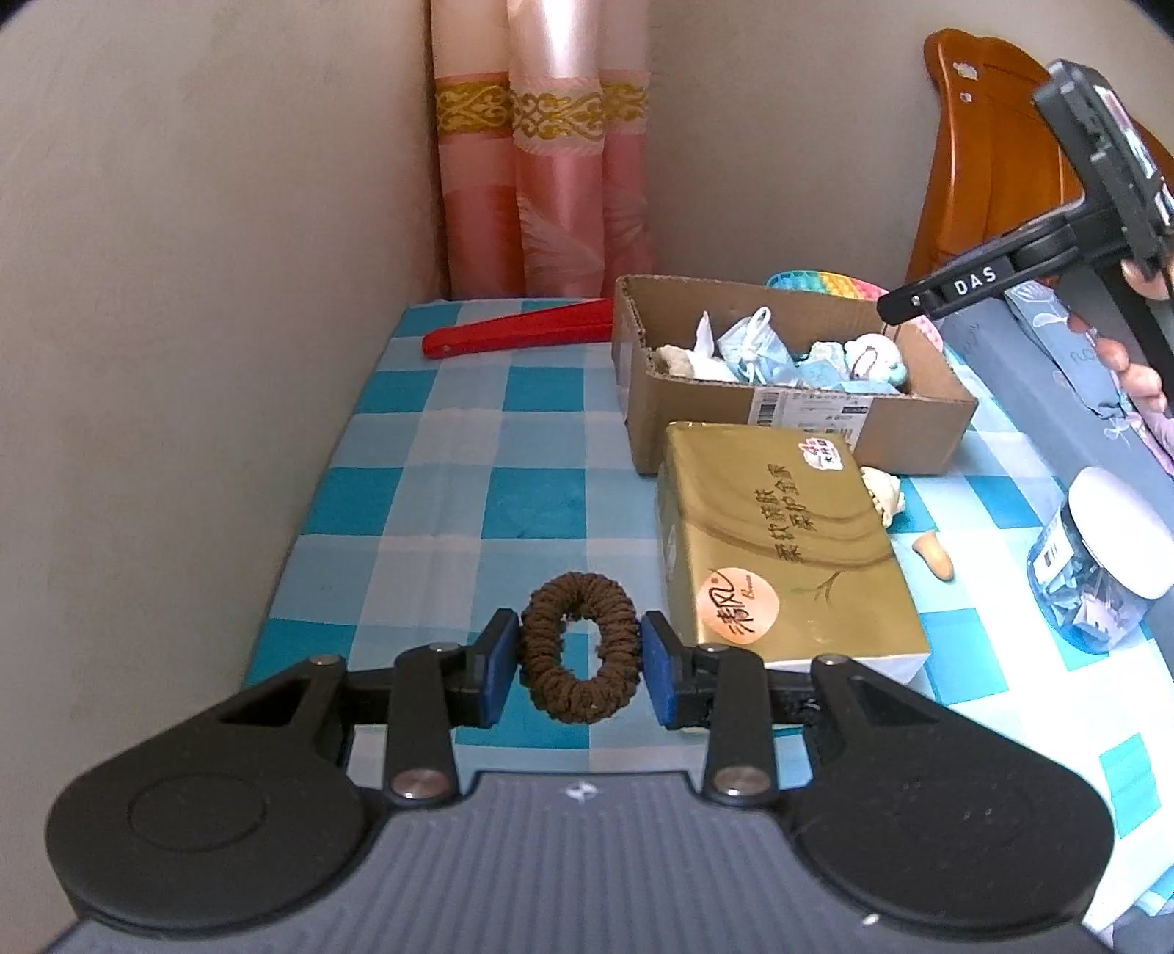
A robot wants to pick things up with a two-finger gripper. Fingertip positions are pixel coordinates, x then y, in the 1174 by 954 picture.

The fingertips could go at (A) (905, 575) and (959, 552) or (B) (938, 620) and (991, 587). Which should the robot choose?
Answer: A

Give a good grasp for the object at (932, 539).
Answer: [[904, 575], [956, 546]]

